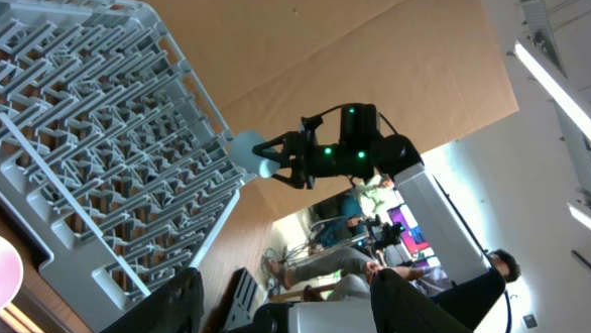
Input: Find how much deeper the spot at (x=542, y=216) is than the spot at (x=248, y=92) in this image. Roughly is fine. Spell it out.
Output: One hundred five inches.
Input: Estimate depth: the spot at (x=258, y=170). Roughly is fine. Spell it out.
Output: Twenty-four inches.
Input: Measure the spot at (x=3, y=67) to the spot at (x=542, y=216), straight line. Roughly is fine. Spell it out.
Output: One hundred seventy-eight inches.
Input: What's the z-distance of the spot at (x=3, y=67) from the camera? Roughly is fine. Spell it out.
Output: Fourteen inches.
